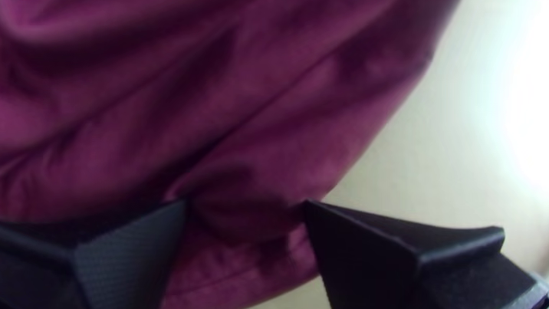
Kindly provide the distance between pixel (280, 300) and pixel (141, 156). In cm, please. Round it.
roughly 11 centimetres

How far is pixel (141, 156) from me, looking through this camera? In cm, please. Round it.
I'd estimate 10 centimetres.

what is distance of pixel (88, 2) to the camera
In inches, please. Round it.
It's 3 inches away.

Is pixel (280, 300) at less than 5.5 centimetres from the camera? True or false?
False

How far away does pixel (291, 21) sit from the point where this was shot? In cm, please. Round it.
Maybe 10 centimetres.

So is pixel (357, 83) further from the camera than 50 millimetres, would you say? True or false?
True

